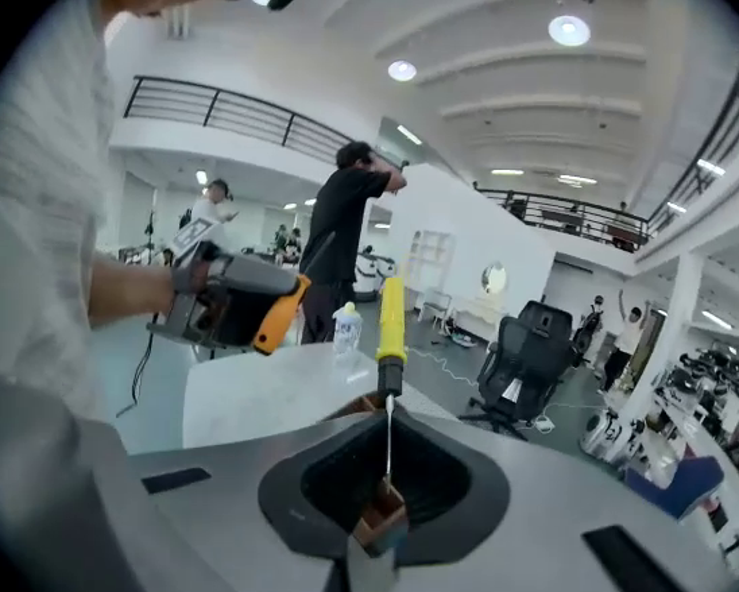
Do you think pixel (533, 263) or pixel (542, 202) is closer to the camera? pixel (533, 263)
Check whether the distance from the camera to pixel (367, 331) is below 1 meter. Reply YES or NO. NO
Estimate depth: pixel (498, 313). 3.15 meters
